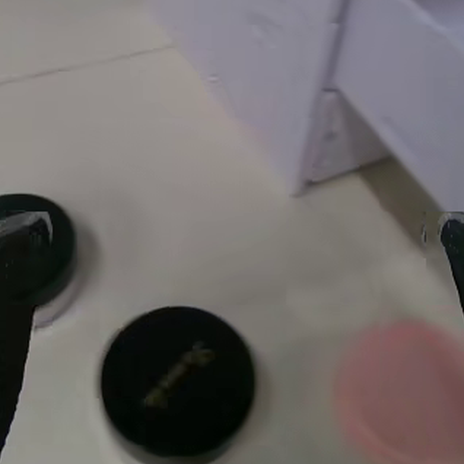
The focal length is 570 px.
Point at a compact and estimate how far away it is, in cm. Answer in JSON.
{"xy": [178, 378], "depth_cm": 18.9}
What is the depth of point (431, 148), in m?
0.19
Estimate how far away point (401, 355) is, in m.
0.21
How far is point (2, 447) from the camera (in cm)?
7.8
